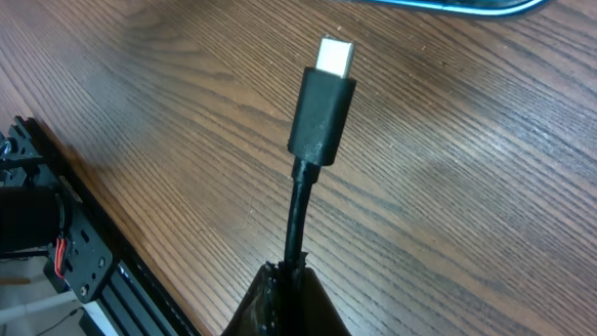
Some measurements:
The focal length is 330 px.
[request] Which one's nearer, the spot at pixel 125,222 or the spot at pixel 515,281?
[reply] The spot at pixel 515,281
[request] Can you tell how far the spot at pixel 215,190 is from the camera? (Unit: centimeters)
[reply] 29.9 cm
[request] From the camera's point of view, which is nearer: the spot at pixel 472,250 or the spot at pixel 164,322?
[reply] The spot at pixel 472,250
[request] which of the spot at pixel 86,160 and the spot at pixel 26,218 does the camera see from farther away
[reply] The spot at pixel 86,160
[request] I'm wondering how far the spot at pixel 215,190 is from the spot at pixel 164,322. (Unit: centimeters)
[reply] 12.9 cm
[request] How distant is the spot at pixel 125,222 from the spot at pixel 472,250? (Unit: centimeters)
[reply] 32.5 cm
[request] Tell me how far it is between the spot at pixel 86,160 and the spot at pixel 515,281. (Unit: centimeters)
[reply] 42.3 cm
